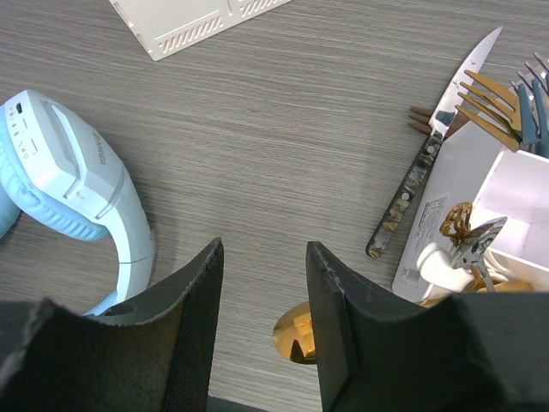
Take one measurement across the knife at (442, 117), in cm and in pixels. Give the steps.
Physical span ~ 21.8 cm
Edges: (373, 257), (483, 38)
Span in the image = sqrt((483 - 373)**2 + (257 - 38)**2) = 245 px
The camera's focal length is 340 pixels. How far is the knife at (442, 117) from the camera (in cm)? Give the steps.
Distance from the camera = focal length * physical span / span in the image = 340 * 21.8 / 245 = 30.3 cm
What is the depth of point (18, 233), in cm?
30.1
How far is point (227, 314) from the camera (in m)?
0.282
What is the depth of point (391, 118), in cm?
29.6
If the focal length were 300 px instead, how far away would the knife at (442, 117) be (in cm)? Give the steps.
Distance from the camera = focal length * physical span / span in the image = 300 * 21.8 / 245 = 26.7 cm
